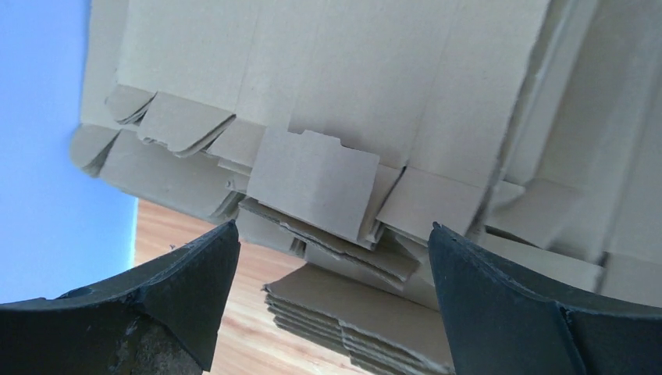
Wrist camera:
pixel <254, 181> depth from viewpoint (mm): 222
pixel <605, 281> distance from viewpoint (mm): 176
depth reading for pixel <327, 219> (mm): 195
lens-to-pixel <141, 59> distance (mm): 297
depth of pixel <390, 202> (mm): 189
